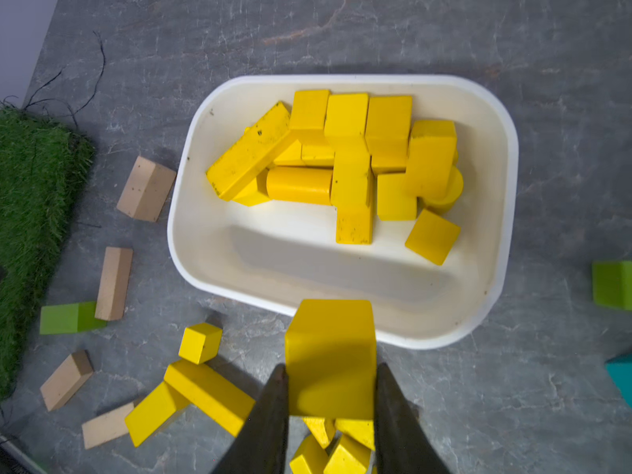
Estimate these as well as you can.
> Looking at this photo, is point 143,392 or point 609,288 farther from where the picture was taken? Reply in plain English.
Point 143,392 is the more distant one.
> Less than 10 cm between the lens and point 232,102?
no
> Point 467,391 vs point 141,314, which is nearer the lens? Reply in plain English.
That would be point 467,391.
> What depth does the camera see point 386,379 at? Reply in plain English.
The camera is 8.7 cm from point 386,379.
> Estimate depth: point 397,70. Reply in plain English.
Somewhere near 24.5 cm.
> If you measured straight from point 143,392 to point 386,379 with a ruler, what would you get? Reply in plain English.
roughly 31.2 cm
